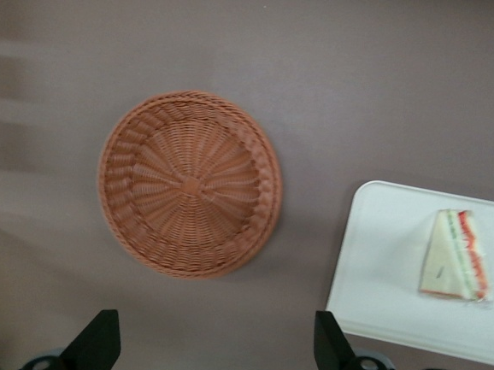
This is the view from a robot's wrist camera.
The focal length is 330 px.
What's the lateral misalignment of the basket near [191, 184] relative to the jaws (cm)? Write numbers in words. seven centimetres left
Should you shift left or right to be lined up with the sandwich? right
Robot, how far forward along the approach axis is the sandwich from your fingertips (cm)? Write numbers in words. thirty centimetres
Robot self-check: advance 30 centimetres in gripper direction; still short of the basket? yes
